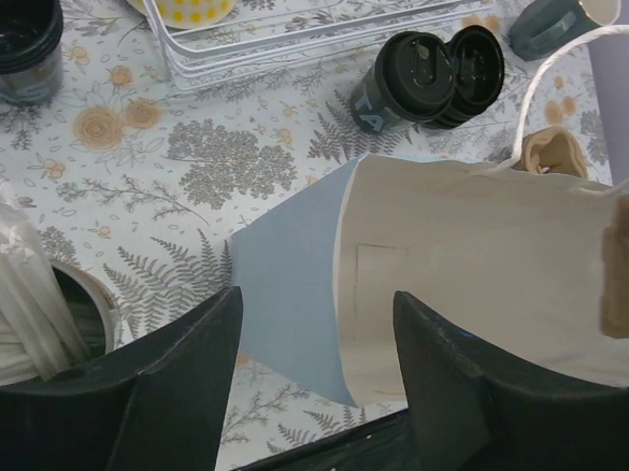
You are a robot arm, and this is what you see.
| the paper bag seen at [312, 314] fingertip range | 53 mm |
